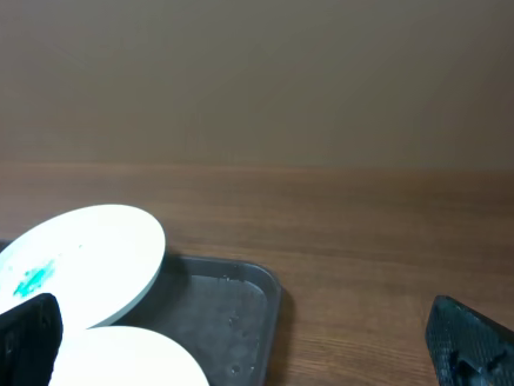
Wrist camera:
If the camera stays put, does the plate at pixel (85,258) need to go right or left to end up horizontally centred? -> Right.
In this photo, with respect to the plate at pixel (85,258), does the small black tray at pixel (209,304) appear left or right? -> Right.
